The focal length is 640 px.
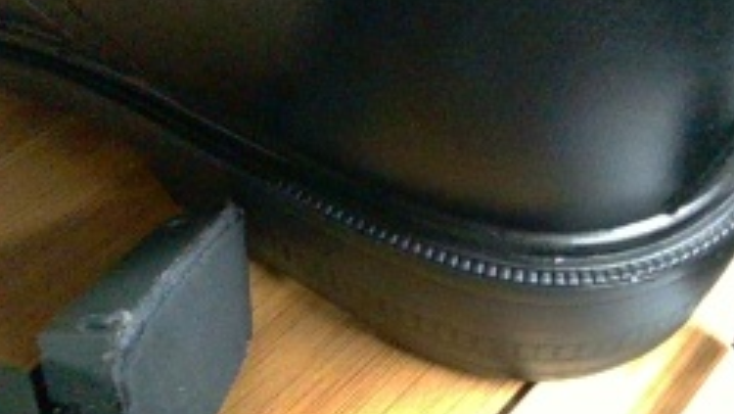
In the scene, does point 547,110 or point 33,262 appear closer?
point 547,110

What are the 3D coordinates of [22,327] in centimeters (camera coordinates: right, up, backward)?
(-6.5, -2.3, -12.9)

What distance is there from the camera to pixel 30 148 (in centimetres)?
15.0

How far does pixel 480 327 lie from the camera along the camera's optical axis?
0.098 m

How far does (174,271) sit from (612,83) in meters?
0.056

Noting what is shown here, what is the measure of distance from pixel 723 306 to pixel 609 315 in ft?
0.103

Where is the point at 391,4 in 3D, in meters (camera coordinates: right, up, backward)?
(0.003, 0.023, -0.072)

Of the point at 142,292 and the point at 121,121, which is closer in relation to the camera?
the point at 142,292

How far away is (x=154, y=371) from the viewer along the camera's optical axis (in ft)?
0.241

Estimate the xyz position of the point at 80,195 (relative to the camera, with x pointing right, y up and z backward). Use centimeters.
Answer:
(-6.0, 0.3, -14.3)

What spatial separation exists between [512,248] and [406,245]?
0.015 meters

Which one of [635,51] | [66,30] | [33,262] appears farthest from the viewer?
[33,262]

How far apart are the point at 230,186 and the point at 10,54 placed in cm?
4.4

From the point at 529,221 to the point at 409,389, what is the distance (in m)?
0.047

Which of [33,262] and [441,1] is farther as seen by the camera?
[33,262]

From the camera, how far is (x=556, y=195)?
0.078 metres

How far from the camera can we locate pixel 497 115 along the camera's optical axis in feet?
0.258

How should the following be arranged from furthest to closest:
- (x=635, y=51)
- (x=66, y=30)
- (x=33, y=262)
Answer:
(x=33, y=262)
(x=66, y=30)
(x=635, y=51)

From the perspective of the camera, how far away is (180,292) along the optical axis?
0.258 feet

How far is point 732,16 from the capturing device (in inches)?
2.49

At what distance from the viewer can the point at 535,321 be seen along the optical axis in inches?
3.65

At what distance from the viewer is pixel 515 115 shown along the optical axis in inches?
3.05

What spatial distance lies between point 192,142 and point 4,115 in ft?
0.284
